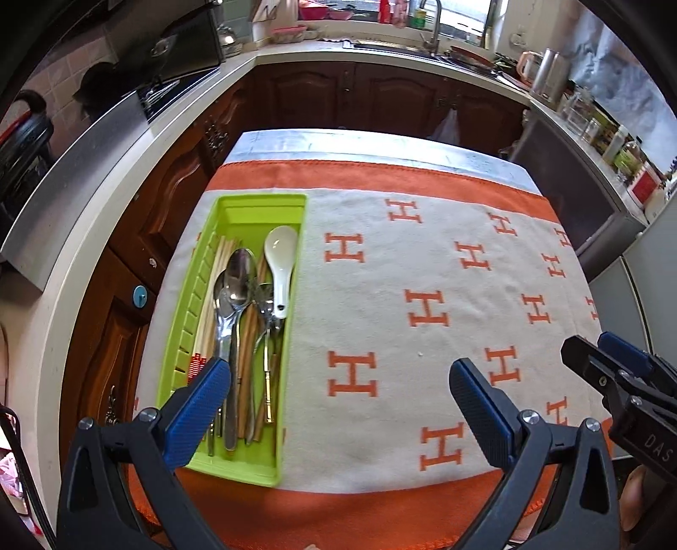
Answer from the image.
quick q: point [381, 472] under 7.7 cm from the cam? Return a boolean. false
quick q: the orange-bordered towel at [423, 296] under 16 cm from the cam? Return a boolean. false
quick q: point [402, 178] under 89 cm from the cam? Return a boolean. true
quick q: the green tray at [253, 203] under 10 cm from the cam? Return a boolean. false
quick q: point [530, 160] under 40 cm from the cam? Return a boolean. false
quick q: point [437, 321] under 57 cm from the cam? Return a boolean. true
